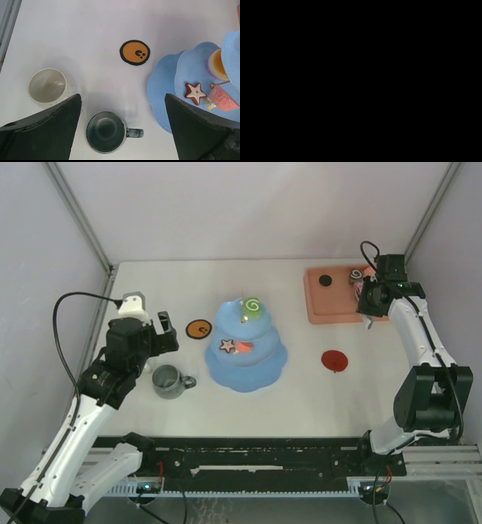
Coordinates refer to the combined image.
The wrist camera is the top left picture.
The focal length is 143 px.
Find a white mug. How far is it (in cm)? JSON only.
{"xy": [47, 86], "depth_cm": 34.8}
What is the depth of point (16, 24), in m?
0.402
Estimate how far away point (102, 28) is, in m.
0.431
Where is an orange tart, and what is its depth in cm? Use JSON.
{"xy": [216, 65], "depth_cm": 29.8}
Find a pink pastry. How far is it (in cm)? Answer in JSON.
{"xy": [224, 100], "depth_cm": 26.2}
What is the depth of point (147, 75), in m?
0.412
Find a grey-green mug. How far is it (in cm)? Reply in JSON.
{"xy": [107, 131], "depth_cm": 35.5}
